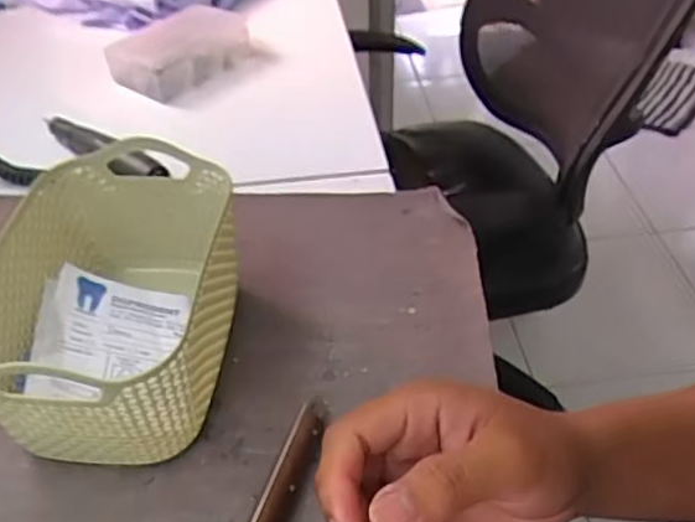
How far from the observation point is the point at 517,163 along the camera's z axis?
1387mm

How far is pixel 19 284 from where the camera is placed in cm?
38.7

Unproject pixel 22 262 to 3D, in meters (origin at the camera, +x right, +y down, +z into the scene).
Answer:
(-0.180, 0.001, 0.392)

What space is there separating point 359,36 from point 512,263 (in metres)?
0.448

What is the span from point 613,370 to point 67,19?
1176 millimetres

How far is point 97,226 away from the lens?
1.463 feet

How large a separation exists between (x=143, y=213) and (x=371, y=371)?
0.172 meters

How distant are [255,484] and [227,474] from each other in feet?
0.054

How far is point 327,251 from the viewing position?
1.596 ft

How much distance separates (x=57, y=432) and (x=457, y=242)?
275mm

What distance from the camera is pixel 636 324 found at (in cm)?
149.9

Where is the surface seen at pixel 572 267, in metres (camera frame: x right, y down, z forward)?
(0.318, 0.010, 1.030)

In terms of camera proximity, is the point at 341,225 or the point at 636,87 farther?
the point at 636,87

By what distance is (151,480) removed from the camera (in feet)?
1.161

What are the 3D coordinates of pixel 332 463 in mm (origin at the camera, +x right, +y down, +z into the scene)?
(-6, 76, 266)

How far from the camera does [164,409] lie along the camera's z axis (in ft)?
1.067

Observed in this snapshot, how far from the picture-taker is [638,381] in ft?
4.545

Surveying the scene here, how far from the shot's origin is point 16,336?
0.379 meters

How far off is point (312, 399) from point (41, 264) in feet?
0.576

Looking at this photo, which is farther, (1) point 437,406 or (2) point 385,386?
(2) point 385,386

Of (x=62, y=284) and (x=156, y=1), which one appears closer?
(x=62, y=284)

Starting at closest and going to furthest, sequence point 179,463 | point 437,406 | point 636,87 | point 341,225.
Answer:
1. point 437,406
2. point 179,463
3. point 341,225
4. point 636,87

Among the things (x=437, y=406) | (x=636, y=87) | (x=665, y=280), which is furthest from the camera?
(x=665, y=280)
